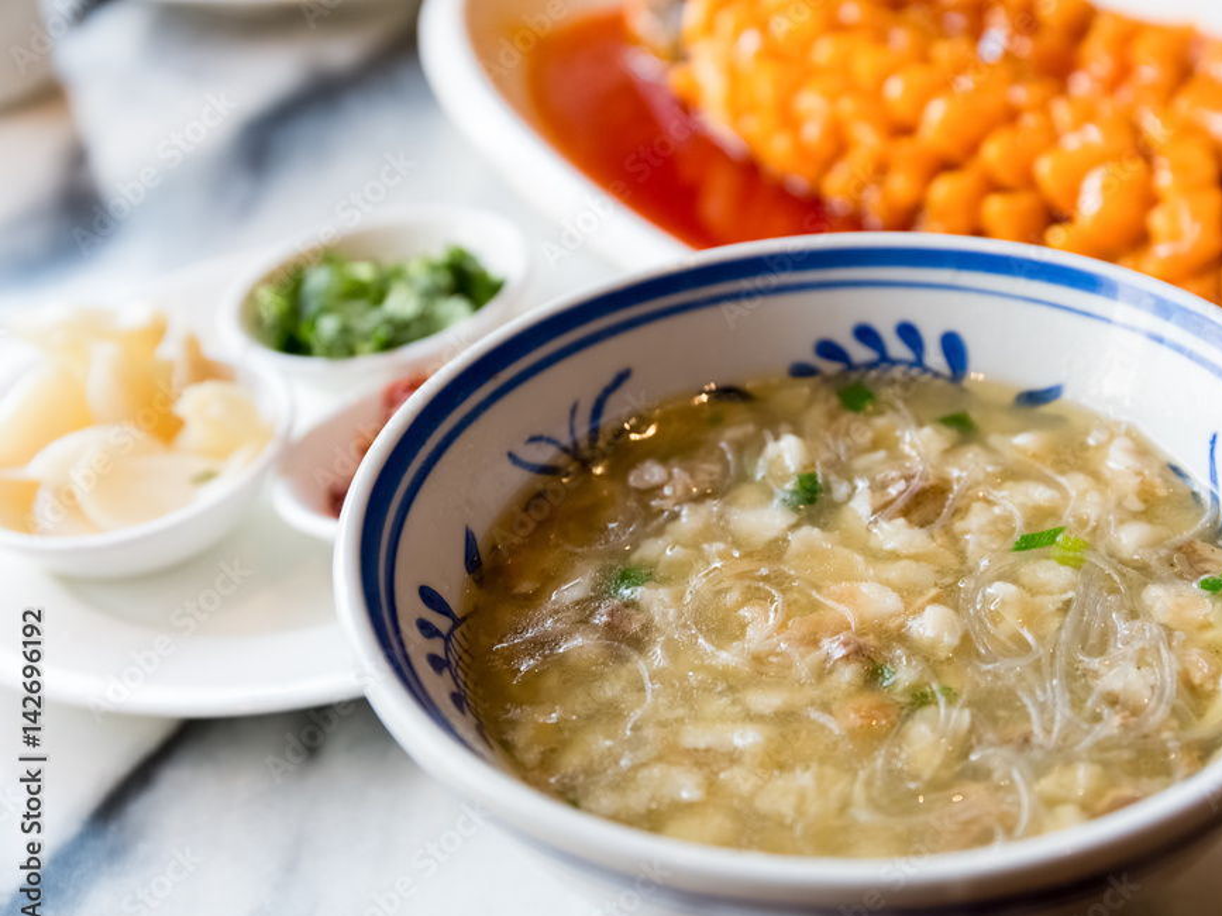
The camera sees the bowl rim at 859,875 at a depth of two hundred thirty-one millimetres.
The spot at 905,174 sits four hundred thirty-two millimetres from the camera.
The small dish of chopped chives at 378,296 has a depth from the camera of four hundred thirty-nine millimetres.
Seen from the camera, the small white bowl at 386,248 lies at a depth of four hundred sixty-four millimetres.
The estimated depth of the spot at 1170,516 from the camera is three hundred four millimetres.
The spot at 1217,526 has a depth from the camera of two hundred ninety-nine millimetres.
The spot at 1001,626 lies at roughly two hundred eighty-nine millimetres from the camera.
